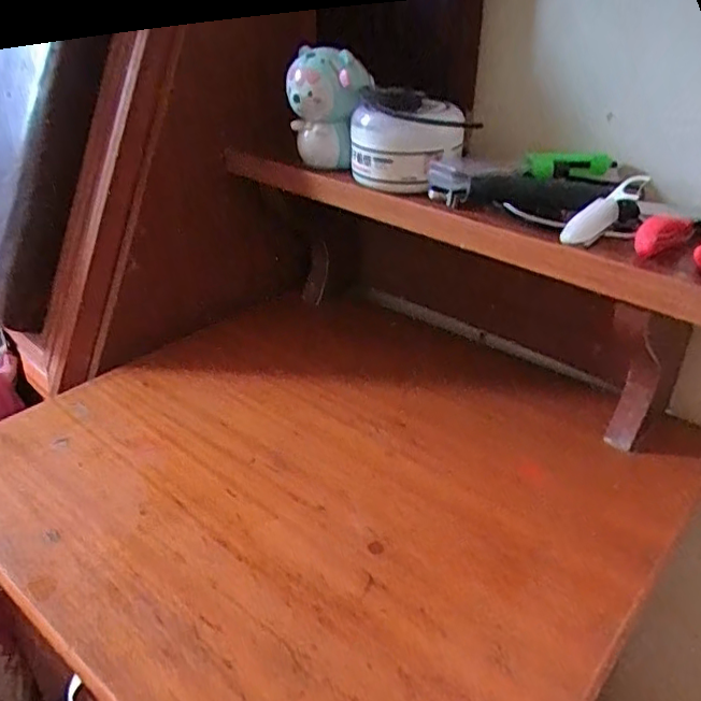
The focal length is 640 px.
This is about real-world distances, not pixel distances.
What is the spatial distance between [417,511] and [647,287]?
0.22 meters

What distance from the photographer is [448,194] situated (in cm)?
47.9

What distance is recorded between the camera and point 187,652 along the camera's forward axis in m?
0.36

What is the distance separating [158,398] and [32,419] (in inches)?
4.06

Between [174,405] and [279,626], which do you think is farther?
[174,405]

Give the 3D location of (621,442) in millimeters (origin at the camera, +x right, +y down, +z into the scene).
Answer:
(217, 73, 509)

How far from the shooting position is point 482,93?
593mm

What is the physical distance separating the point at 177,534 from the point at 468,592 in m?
0.20

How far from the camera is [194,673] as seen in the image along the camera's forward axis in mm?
351

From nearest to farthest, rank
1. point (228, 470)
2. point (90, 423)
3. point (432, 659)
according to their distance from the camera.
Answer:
point (432, 659), point (228, 470), point (90, 423)

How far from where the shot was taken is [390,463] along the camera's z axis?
0.50 meters

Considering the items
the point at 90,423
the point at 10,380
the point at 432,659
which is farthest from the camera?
the point at 10,380

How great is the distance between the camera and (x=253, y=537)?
0.44 meters

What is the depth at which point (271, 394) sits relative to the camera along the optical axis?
578 mm

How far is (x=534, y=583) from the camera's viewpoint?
406mm

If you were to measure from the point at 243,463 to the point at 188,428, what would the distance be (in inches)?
2.90

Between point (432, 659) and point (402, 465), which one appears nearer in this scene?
point (432, 659)

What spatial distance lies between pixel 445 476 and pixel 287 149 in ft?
1.06

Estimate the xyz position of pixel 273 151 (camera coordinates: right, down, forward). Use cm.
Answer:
(-6.7, -17.5, 55.8)

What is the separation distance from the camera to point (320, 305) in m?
0.74

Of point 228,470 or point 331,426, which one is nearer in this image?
point 228,470

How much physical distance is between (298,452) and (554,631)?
0.744 ft

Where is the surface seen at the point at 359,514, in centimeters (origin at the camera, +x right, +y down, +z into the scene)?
(0.7, 11.7, 45.6)
